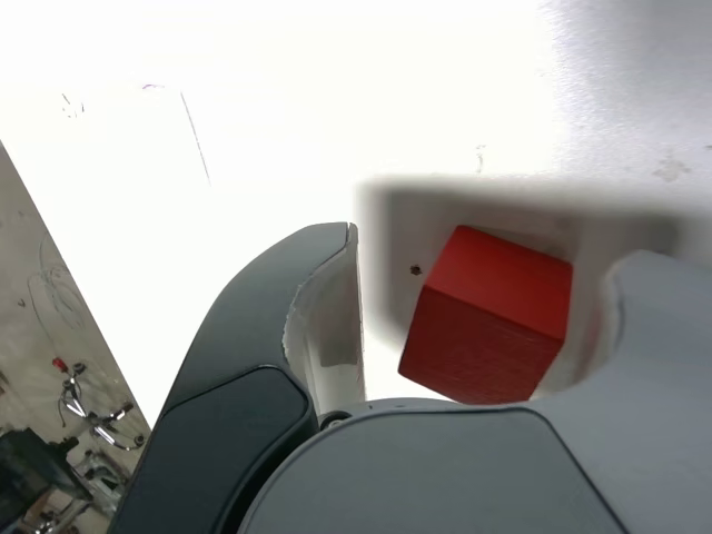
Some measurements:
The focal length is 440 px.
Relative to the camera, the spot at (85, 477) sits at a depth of 291 centimeters.
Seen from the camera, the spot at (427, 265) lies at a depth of 17 centimeters.
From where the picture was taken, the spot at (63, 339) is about 234 centimeters away.
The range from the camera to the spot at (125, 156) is 21 centimeters.
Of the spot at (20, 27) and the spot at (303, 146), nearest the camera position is the spot at (303, 146).
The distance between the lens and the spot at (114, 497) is 297 centimeters.
